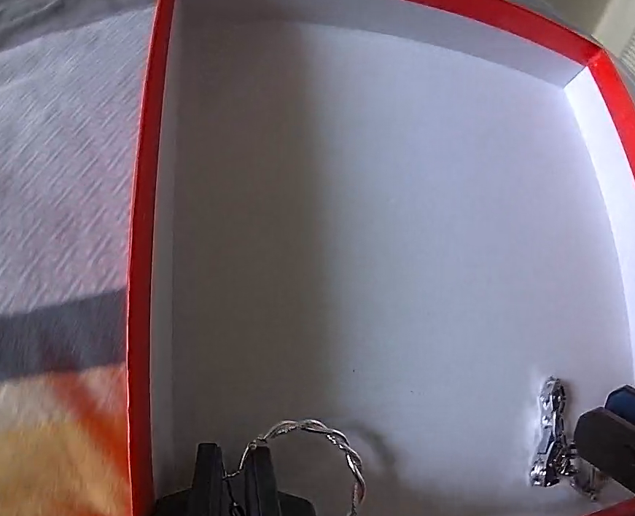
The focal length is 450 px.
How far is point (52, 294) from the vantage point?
11.7 cm

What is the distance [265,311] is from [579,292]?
0.127 m

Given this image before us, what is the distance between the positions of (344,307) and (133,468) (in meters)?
0.077

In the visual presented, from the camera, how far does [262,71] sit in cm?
16.7

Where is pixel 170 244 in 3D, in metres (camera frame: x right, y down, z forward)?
(-0.043, -0.005, 0.129)

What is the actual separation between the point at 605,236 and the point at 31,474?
0.235 m

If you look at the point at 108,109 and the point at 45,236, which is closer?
the point at 45,236

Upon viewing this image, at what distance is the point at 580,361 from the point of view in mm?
148

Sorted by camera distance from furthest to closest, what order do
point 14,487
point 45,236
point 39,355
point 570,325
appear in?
point 570,325, point 45,236, point 39,355, point 14,487

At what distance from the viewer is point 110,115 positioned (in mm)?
166

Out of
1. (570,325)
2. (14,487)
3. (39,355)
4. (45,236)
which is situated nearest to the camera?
(14,487)

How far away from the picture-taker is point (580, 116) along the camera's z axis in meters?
0.204

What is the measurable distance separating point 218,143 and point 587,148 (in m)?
0.183

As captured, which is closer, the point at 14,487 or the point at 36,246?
the point at 14,487

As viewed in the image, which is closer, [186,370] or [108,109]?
[186,370]

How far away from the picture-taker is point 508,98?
197mm

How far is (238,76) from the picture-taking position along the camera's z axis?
164 mm

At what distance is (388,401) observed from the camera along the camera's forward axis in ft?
0.406

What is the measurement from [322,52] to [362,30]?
0.094ft

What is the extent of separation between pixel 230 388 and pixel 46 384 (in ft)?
0.168

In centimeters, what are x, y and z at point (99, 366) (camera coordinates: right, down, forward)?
(-5.8, 2.8, 10.8)

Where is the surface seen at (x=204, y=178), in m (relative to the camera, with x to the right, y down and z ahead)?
(-0.036, -0.027, 0.143)

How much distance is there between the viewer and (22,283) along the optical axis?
11.6cm
